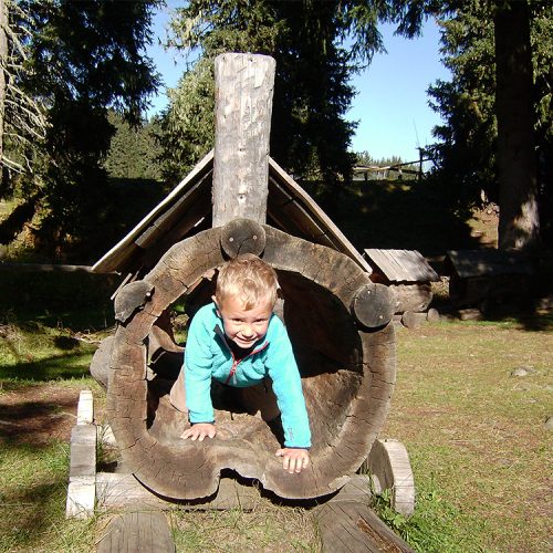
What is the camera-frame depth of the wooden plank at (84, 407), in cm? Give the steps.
Opposite edges: (85, 389), (85, 424)
True span across the line of sight ≈ 24.0 cm
Apparent span = 424 - 389 = 35 px
Focal length ≈ 680 px
Distance from the camera = focal length · true span / apparent span = 680 · 24.0 / 35 = 466.3 cm
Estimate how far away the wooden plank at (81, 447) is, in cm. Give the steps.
Opposite edges: (83, 424), (82, 476)
True span across the line of sight ≈ 28.0 cm
Apparent span = √((83 - 82)² + (476 - 424)²) = 52 px
Distance from the camera = focal length · true span / apparent span = 680 · 28.0 / 52 = 366.2 cm
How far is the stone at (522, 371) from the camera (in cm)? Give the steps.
Opposite edges: (510, 372), (534, 370)
True span across the line of sight ≈ 29.1 cm
Apparent span = √((534 - 510)² + (372 - 370)²) = 24 px
Distance from the camera = focal length · true span / apparent span = 680 · 29.1 / 24 = 824.5 cm
